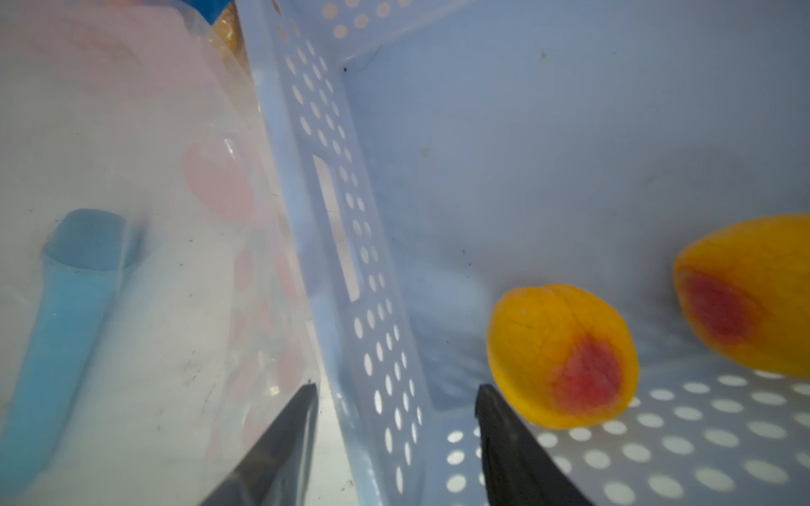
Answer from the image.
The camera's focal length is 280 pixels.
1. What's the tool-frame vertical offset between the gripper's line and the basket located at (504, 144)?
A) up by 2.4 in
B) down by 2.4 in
A)
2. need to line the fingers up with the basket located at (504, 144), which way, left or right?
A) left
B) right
B)
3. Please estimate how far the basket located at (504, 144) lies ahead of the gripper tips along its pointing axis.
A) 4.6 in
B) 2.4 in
A)
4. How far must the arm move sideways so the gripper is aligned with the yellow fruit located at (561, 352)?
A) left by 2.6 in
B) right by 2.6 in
B)
